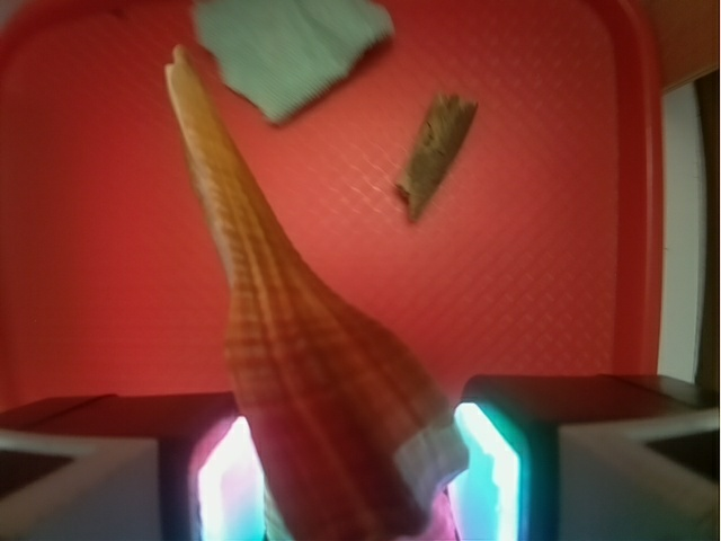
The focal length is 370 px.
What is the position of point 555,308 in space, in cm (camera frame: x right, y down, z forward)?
(12.0, 1.8, 20.5)

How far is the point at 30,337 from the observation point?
23.0 centimetres

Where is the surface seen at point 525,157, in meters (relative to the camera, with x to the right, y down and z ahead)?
(0.100, -0.065, 0.199)

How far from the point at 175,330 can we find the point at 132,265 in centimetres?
4.7

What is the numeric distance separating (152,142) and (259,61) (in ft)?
0.257

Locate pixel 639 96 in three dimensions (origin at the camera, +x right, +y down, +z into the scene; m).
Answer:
(0.157, -0.095, 0.180)

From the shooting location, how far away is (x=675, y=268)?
0.663ft

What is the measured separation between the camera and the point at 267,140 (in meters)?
0.208

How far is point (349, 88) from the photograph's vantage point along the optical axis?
0.202 meters

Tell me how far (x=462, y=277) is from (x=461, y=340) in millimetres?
36

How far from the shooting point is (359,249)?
0.210 metres

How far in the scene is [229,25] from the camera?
194mm

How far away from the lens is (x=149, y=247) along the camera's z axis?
219 mm

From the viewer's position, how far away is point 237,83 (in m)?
0.200

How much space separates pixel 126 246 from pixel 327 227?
123 millimetres

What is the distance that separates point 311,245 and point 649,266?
182mm

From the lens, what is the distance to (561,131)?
7.74 inches

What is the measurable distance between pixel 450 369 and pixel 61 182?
0.262 meters
